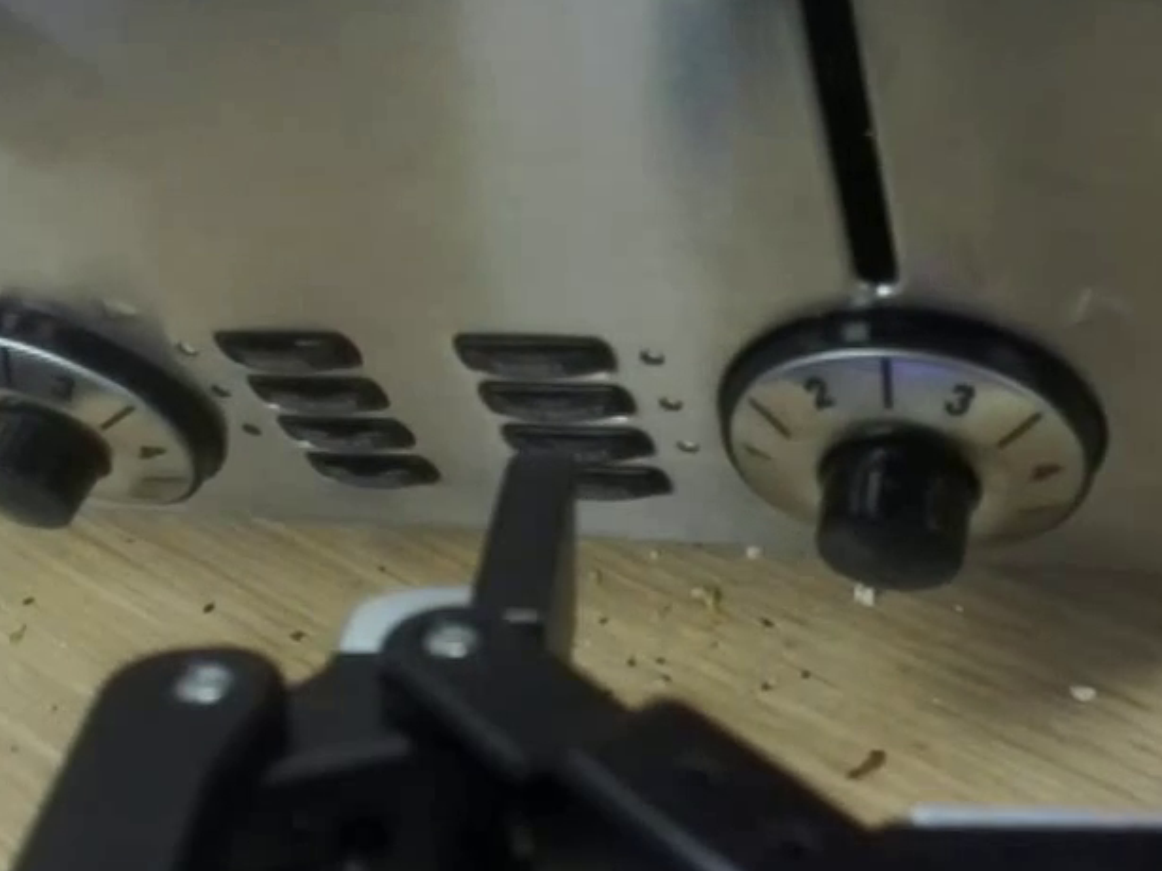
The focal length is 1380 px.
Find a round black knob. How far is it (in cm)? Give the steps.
Position in the image: (900, 511)
Edges: (893, 588), (903, 429)
Size in the image = √((903 - 893)² + (588 - 429)²) = 159 px
True size ≈ 2.1 cm
Distance from the camera = focal length · true size / size in the image = 1380 · 2.1 / 159 = 18.2 cm
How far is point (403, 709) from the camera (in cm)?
10.9
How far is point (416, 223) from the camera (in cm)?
17.7
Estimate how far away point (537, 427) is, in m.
0.21
